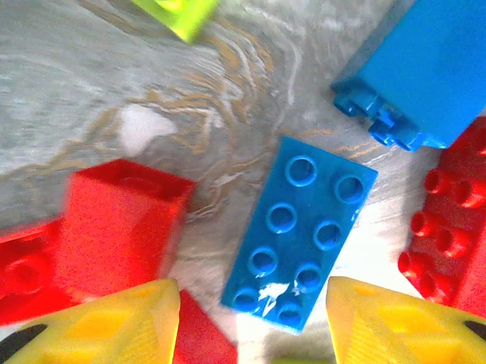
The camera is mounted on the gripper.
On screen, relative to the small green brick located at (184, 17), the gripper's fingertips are lower.
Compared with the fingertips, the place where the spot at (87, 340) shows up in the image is lower.
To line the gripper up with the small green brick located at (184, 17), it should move 2.0 centimetres left and 7.8 centimetres up.
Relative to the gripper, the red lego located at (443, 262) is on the right.
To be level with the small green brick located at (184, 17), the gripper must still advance 3.0 centimetres.
